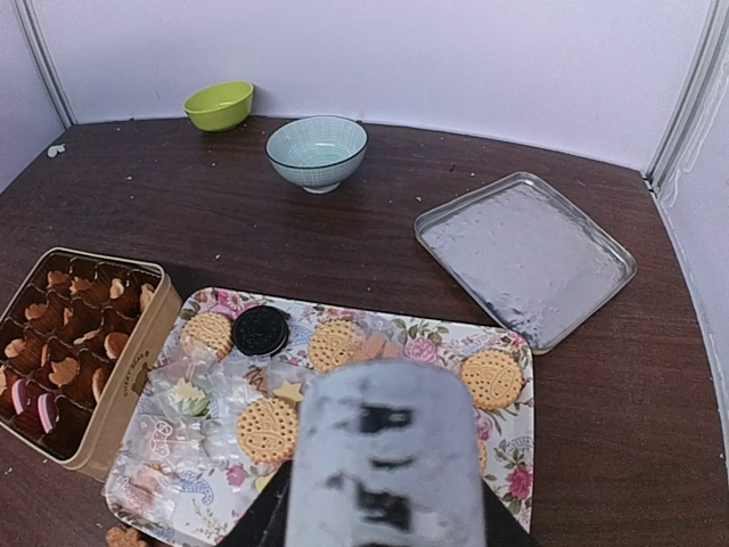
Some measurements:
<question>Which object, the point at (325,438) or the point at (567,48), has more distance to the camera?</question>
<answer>the point at (567,48)</answer>
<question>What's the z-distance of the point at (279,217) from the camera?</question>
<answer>41.0 centimeters</answer>
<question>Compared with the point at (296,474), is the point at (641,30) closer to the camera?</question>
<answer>no</answer>
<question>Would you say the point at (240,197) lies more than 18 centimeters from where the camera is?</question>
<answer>yes</answer>
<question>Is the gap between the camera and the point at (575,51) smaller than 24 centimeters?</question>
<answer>no</answer>
